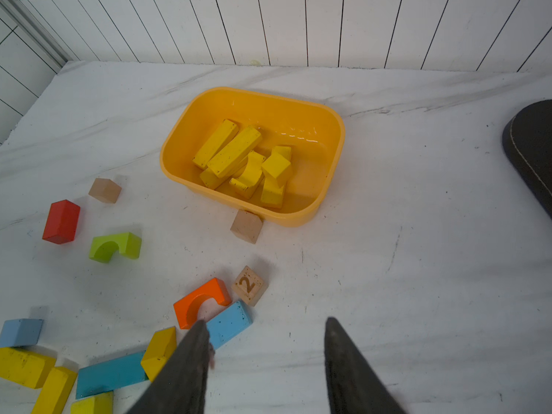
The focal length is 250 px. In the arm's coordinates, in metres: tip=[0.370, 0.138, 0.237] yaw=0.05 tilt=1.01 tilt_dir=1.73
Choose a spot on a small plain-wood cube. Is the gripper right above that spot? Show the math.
Small plain-wood cube: at (248, 285)
Spot straight below the gripper: (298, 345)
Error right in the picture ≈ -0.052 m
Error up in the picture ≈ 0.057 m
Picture right, in the arm's axes = (cos(yaw), sin(yaw)) = (cos(0.05), sin(0.05)) = (0.999, 0.050)
Picture up, in the arm's axes = (-sin(yaw), cos(yaw)) = (-0.050, 0.999)
Move = error right × picture right + error up × picture up = -0.052 × (0.999, 0.050) + 0.057 × (-0.050, 0.999) = (-0.055, 0.054) m
New position = tip + move = (0.370, 0.138) + (-0.055, 0.054) = (0.315, 0.192) m
Distance to move = √((-0.055)² + 0.054²) = 0.077 m
Lined up (within 0.02 m)? 0.077 ≥ 0.02, so no
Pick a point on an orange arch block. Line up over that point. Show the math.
Orange arch block: at (198, 299)
Spot straight below the gripper: (298, 345)
Error right in the picture ≈ -0.118 m
Error up in the picture ≈ 0.046 m
Picture right, in the arm's axes = (cos(yaw), sin(yaw)) = (cos(0.05), sin(0.05)) = (0.999, 0.050)
Picture up, in the arm's axes = (-sin(yaw), cos(yaw)) = (-0.050, 0.999)
Move = error right × picture right + error up × picture up = -0.118 × (0.999, 0.050) + 0.046 × (-0.050, 0.999) = (-0.120, 0.040) m
New position = tip + move = (0.370, 0.138) + (-0.120, 0.040) = (0.250, 0.178) m
Distance to move = √((-0.120)² + 0.040²) = 0.126 m
Lined up before the move (within 0.02 m)? 0.126 ≥ 0.02, so no
